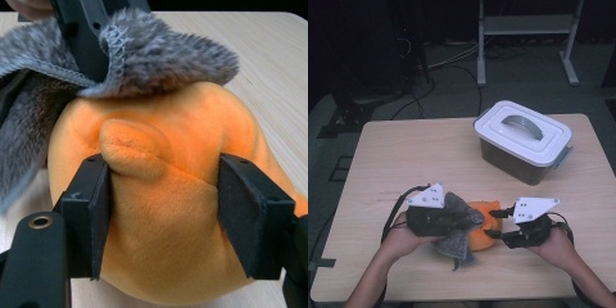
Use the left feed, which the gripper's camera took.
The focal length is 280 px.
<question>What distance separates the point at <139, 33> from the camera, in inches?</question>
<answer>4 in.</answer>
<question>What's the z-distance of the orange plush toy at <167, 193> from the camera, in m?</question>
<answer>0.09 m.</answer>
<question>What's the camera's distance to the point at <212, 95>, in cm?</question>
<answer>11 cm.</answer>
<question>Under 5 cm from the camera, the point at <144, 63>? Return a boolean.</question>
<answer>False</answer>
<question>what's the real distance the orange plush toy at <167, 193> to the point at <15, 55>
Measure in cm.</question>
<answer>8 cm.</answer>
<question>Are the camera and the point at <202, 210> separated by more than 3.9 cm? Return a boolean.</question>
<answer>True</answer>
